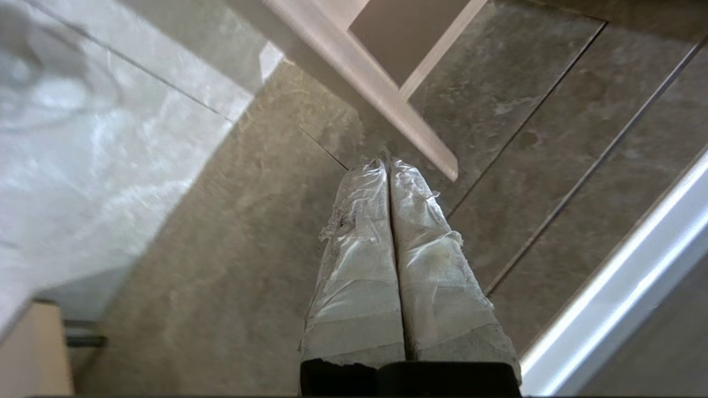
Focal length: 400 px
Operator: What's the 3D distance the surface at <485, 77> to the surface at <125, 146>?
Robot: 52.1 centimeters
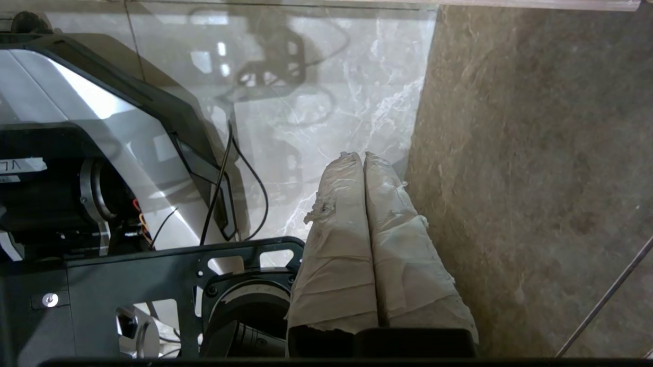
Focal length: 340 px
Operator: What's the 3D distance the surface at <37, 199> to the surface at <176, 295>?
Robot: 36.9 centimeters
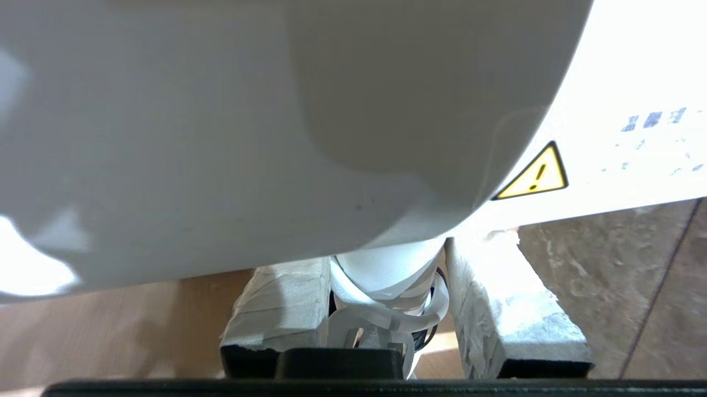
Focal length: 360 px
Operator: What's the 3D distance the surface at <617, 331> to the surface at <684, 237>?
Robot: 9.2 centimeters
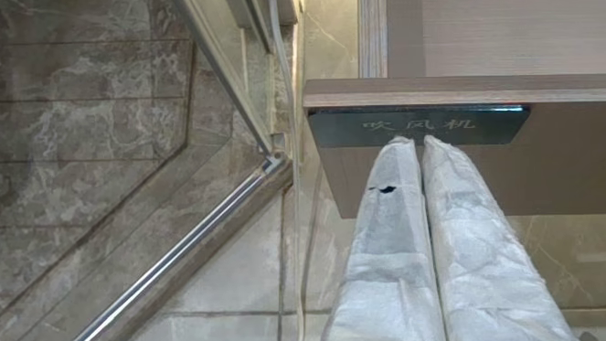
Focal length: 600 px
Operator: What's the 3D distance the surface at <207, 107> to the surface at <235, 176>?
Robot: 9.6 centimeters
